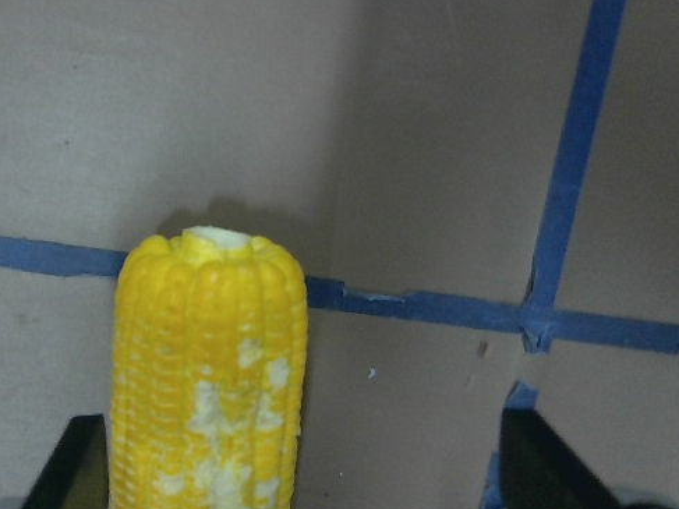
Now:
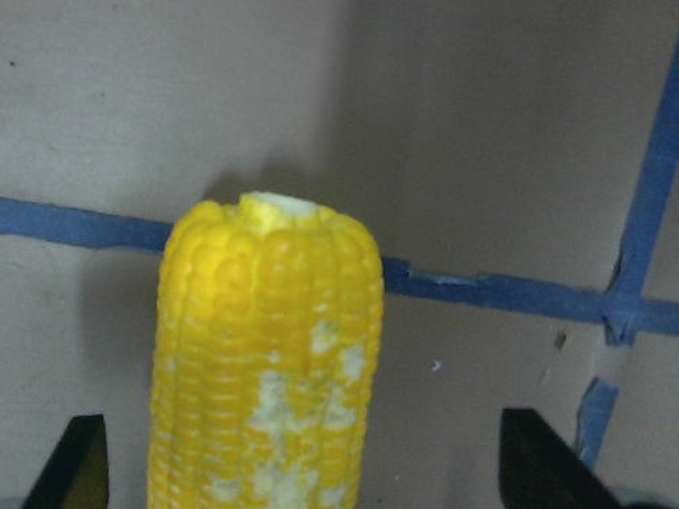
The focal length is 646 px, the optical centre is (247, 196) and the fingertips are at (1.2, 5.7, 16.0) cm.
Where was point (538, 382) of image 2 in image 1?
[465, 386]
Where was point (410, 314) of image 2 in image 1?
[346, 328]
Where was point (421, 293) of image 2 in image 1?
[355, 309]
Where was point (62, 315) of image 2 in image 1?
[35, 335]
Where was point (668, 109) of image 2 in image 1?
[569, 143]
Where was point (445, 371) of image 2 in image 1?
[379, 378]
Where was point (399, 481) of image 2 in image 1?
[343, 478]
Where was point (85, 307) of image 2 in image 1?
[56, 327]
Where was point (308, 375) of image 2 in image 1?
[236, 385]
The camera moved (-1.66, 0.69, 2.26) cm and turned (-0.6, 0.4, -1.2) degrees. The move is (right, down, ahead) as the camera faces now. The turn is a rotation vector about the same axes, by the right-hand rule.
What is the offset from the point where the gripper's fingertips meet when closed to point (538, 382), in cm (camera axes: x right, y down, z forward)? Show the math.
Same point in image 1: (465, 386)
Lens distortion: small
Corrected for the turn = (465, 386) rotated by (0.6, -0.4, 1.2) degrees = (455, 383)
Disparity in x = 455 - 538 = -83 px
Pixels from centre = 455 - 247 = 208 px
Depth = (focal length * move right - pixels from centre * move ahead) / disparity = (646 * (-1.66) - 208 * 2.26) / (-83) = (-1072.36 - 470.08) / (-83) = -1542.44 / (-83) = 18.6 cm
Right of the camera = (x - centre x) * depth / focal length = (538 - 247) * 18.6 / 646 = 8.4 cm
Down from the camera = (y - centre y) * depth / focal length = (382 - 196) * 18.6 / 646 = 5.4 cm
Offset = (right, down, depth) - fingertips = (8.4, 5.4, 18.6) - (1.2, 5.7, 16.0) = (7.2, -0.3, 2.6) cm
Between the fingers? no
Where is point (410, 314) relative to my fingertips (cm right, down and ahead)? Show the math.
Same point in image 1: (346, 328)
Lens distortion: small
Corrected for the turn = (346, 328) rotated by (0.6, -0.4, 1.2) degrees = (338, 323)
Disparity in x = 338 - 410 = -72 px
Pixels from centre = 338 - 247 = 91 px
Depth = (focal length * move right - pixels from centre * move ahead) / disparity = (646 * (-1.66) - 91 * 2.26) / (-72) = (-1072.36 - 205.66) / (-72) = -1278.02 / (-72) = 17.8 cm
Right of the camera = (x - centre x) * depth / focal length = (410 - 247) * 17.8 / 646 = 4.5 cm
Down from the camera = (y - centre y) * depth / focal length = (314 - 196) * 17.8 / 646 = 3.3 cm
Offset = (right, down, depth) - fingertips = (4.5, 3.3, 17.8) - (1.2, 5.7, 16.0) = (3.3, -2.4, 1.8) cm
Between the fingers? no
